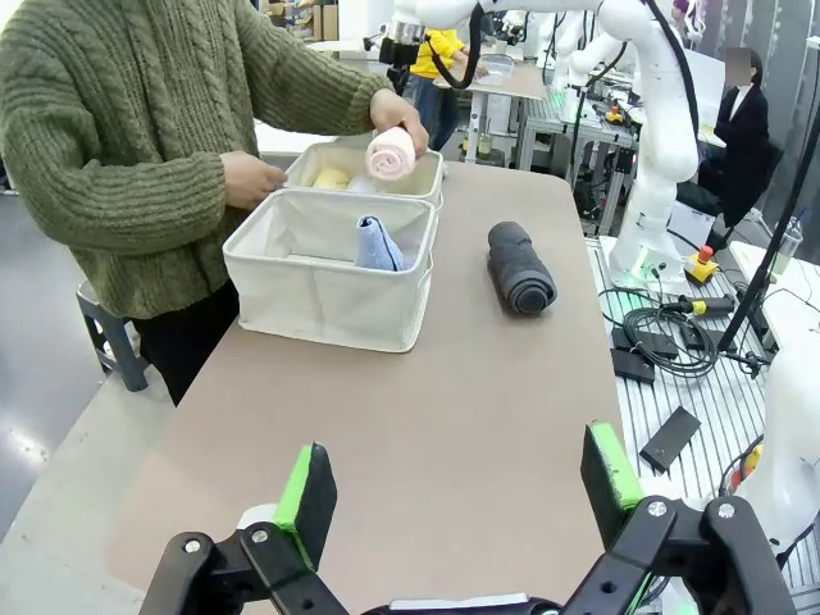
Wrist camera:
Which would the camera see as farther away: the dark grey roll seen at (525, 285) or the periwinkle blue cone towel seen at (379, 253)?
the dark grey roll
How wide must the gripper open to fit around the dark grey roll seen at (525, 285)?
83 millimeters
